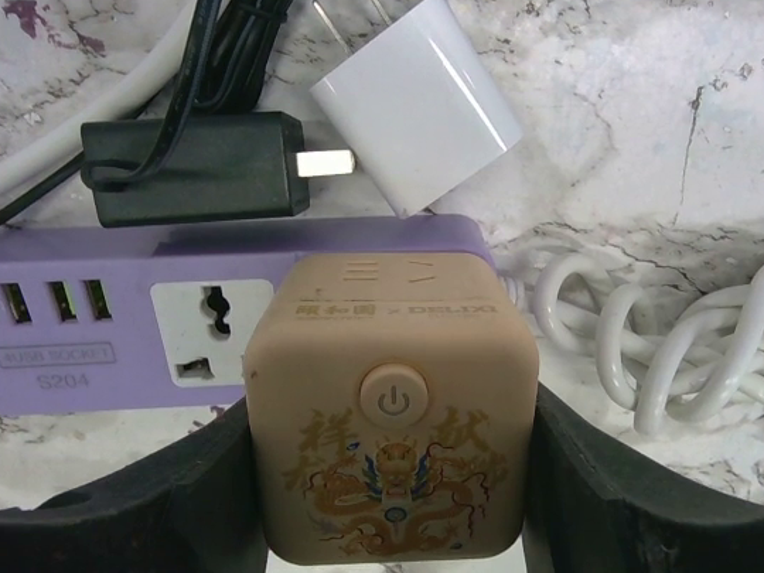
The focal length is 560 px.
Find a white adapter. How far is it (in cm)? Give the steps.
Position in the image: (415, 102)
Endpoints: (373, 39), (467, 177)
Size in the image = sqrt((467 - 373)^2 + (177 - 39)^2) = 167 px
True size ≈ 4.1 cm
Depth = focal length * true size / size in the image = 560 * 4.1 / 167 = 13.7 cm
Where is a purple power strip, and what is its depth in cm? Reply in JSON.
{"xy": [96, 360], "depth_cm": 16.1}
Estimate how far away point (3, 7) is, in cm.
14.6
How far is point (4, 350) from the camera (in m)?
0.16
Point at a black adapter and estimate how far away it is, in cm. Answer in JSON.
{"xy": [232, 169], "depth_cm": 13.5}
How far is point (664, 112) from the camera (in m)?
0.17
